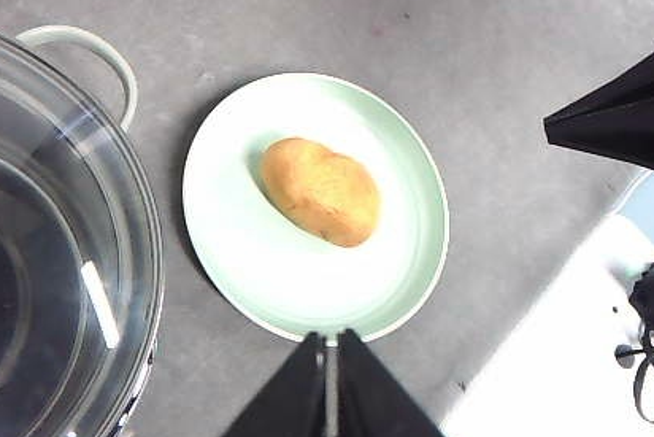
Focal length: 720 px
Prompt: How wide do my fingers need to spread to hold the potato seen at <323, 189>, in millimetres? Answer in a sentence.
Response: Side to side, the width of the potato seen at <323, 189> is about 56 mm.

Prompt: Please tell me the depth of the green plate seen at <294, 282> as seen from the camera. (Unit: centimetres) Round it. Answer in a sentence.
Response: The camera is separated from the green plate seen at <294, 282> by 51 cm.

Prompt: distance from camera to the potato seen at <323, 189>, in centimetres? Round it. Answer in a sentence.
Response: Looking through the camera, the potato seen at <323, 189> is about 49 cm away.

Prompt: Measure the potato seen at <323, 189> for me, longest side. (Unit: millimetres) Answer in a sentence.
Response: From one end to the other, the potato seen at <323, 189> is roughly 92 mm.

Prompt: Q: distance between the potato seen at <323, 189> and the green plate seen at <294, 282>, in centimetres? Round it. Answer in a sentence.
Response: In the real scene, the potato seen at <323, 189> and the green plate seen at <294, 282> are separated by 7 cm, point to point.

